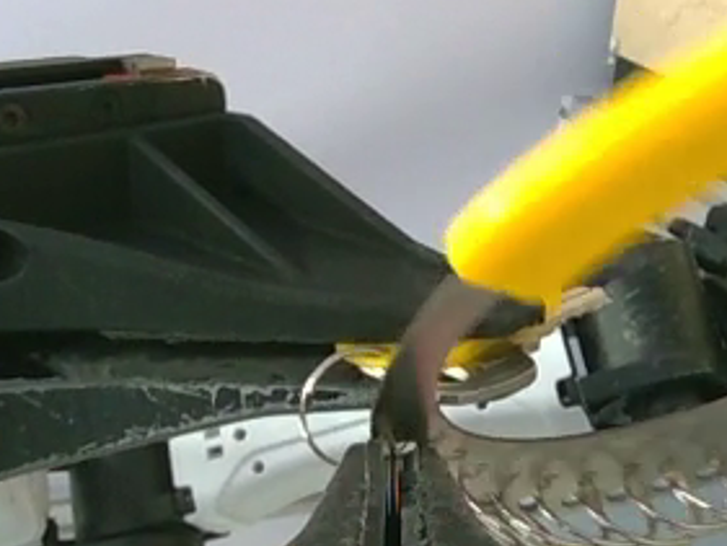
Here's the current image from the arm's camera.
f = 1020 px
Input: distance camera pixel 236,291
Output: 0.153 metres
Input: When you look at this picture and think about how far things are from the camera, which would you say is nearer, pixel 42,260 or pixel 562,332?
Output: pixel 42,260
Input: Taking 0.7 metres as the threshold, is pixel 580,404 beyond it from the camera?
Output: no
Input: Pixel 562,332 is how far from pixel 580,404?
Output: 0.034 metres
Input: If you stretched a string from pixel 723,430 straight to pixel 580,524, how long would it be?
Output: 0.031 metres
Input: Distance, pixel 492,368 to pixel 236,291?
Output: 0.040 metres
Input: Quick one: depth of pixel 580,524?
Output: 0.163 metres
